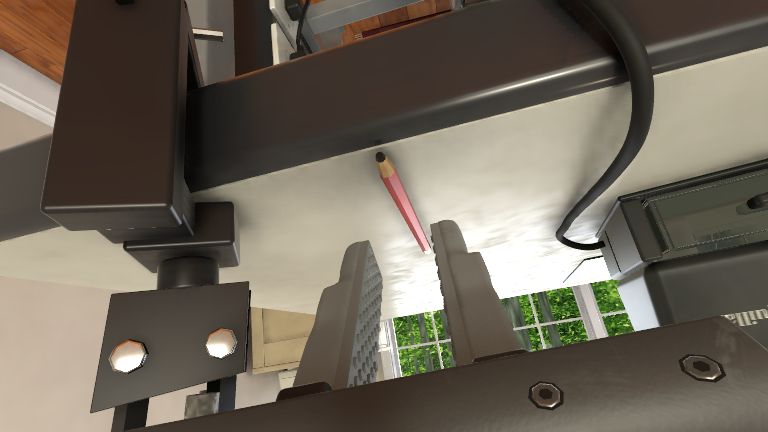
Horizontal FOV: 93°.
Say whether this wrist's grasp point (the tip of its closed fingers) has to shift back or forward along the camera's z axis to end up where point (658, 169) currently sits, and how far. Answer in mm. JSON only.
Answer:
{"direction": "forward", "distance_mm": 55}

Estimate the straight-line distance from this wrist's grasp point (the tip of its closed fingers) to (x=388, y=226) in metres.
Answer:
0.08

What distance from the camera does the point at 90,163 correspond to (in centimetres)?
11.0

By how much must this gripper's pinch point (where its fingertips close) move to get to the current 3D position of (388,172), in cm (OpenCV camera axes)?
(-0.7, -3.2, -0.8)

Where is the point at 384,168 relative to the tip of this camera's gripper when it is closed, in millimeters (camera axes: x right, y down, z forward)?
(-9, -33, -11)

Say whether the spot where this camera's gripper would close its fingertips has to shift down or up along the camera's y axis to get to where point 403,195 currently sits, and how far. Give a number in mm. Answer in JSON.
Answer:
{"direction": "up", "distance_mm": 24}

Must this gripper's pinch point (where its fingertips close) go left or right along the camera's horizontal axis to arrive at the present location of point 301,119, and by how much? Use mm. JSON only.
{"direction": "left", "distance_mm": 40}

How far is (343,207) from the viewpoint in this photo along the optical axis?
0.19m

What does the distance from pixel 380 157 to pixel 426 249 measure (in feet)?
0.49

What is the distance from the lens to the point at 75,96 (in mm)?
116

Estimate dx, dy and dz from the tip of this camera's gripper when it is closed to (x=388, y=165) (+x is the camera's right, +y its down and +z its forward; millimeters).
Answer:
(-7, -34, -11)

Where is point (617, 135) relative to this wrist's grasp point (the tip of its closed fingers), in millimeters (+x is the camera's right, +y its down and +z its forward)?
(92, -50, 6)

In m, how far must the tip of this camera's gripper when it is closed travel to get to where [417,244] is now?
0.13

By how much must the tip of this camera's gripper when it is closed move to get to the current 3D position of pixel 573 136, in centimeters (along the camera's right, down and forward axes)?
(7.0, -4.8, 0.1)

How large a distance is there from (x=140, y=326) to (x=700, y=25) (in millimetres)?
218

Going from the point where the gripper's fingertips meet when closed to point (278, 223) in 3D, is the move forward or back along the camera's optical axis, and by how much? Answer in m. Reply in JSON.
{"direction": "forward", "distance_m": 0.042}

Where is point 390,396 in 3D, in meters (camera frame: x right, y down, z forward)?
(0.001, 0.030, 0.061)

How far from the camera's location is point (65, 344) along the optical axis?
0.97m

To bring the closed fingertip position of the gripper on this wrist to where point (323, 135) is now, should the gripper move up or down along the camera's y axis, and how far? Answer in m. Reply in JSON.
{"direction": "up", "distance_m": 0.044}
